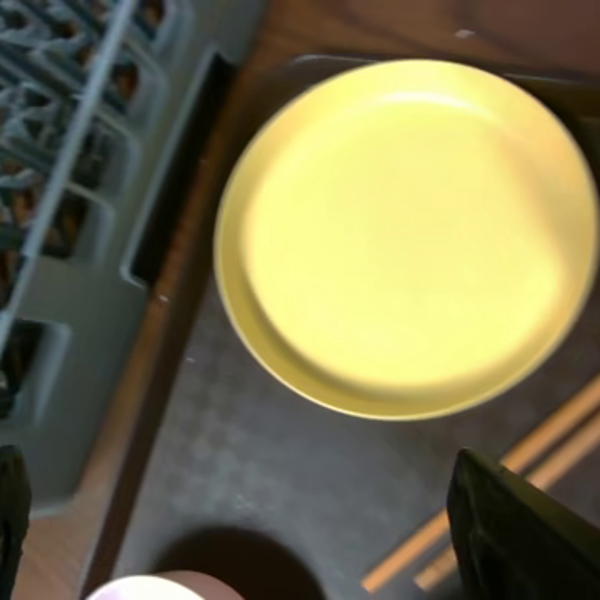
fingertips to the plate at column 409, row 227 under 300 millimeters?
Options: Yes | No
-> Yes
